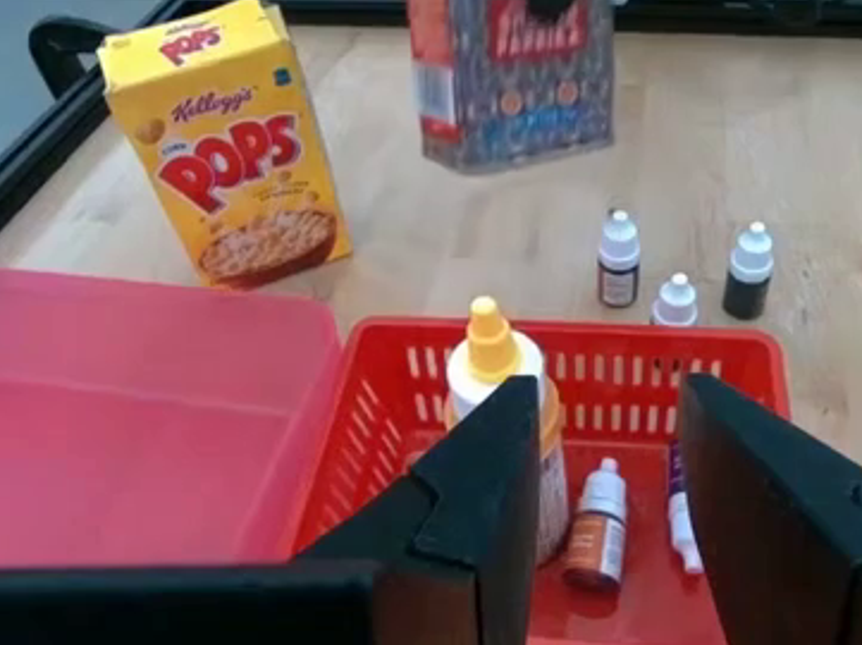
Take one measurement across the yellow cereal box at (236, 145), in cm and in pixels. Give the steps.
Physical span ≈ 7.0 cm
Edges: (148, 171), (315, 123)
Apparent span = √((315 − 148)² + (171 − 123)²) = 174 px
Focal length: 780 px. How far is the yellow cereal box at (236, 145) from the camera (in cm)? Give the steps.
Distance from the camera = focal length × physical span / apparent span = 780 × 7.0 / 174 = 31.4 cm
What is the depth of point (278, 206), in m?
0.35
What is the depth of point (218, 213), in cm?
34.1
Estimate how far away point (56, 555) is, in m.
0.28
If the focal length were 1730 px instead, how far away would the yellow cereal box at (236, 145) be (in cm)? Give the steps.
Distance from the camera = focal length × physical span / apparent span = 1730 × 7.0 / 174 = 69.6 cm
